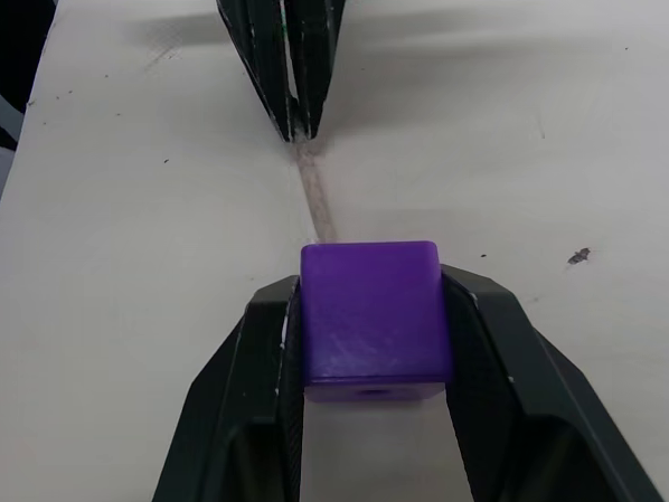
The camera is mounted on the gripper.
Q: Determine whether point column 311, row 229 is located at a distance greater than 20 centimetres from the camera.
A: No.
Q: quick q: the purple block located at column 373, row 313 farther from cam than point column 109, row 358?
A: No.
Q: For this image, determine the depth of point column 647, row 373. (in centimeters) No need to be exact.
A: 10
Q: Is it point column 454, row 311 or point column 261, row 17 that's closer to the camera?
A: point column 454, row 311
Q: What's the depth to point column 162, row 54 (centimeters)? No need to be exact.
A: 16
